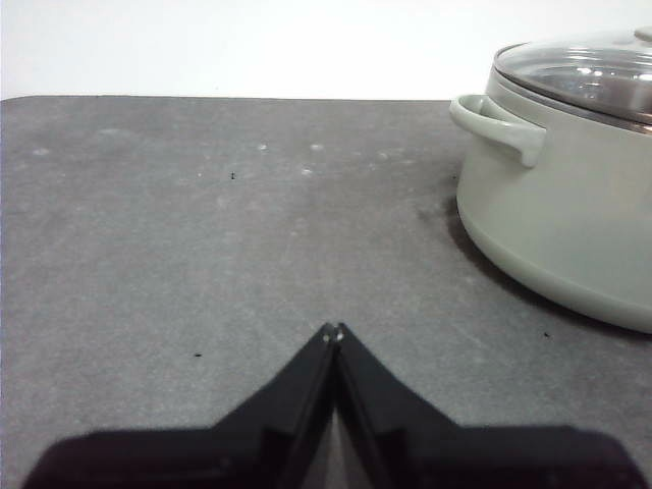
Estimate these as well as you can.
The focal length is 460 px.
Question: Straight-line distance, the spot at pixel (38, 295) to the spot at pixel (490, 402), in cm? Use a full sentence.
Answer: The spot at pixel (490, 402) lies at a distance from the spot at pixel (38, 295) of about 29.5cm.

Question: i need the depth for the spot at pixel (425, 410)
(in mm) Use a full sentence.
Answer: Looking through the camera, the spot at pixel (425, 410) is about 85mm away.

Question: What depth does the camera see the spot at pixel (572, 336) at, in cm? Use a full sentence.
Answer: The camera is separated from the spot at pixel (572, 336) by 30.1cm.

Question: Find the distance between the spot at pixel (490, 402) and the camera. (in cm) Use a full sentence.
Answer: The distance from the camera to the spot at pixel (490, 402) is 25.5cm.

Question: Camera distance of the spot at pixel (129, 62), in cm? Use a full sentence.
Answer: Along the camera's viewing axis, the spot at pixel (129, 62) is 68.8cm out.

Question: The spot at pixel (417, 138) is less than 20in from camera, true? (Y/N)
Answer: N.

